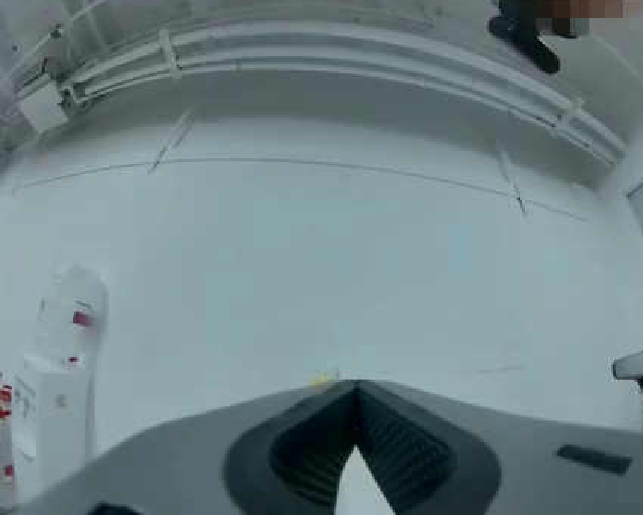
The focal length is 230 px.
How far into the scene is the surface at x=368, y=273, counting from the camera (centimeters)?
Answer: 96cm.
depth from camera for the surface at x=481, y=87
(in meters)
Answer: 1.04m.
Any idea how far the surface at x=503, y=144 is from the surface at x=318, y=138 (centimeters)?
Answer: 149cm.
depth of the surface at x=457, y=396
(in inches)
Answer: 28in.
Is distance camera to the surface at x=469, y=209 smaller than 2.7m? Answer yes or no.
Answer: Yes.
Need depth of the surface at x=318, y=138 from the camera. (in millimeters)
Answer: 1346mm.
